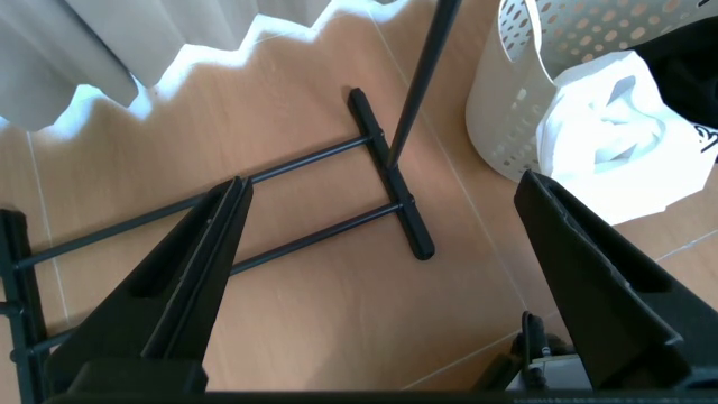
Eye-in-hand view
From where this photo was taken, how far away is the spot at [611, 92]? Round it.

51 cm.

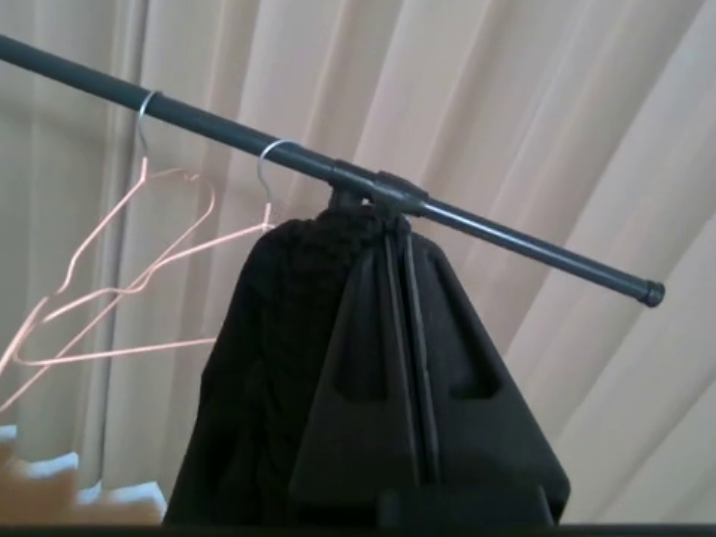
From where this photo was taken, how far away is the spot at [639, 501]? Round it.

107 cm.

